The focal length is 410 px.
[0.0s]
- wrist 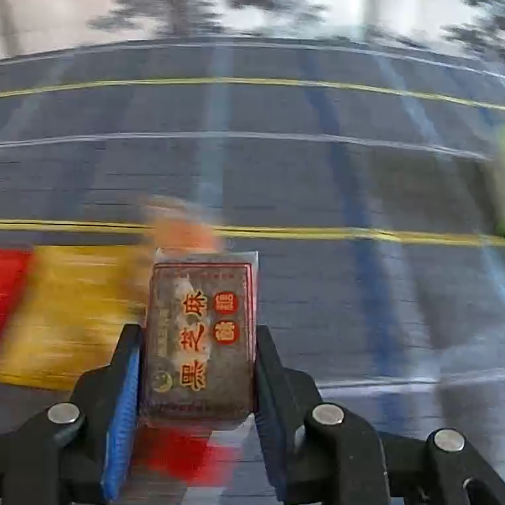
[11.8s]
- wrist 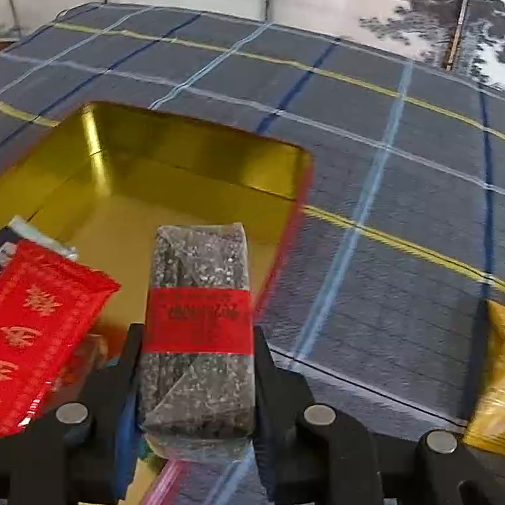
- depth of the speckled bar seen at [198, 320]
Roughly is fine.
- 99 millimetres
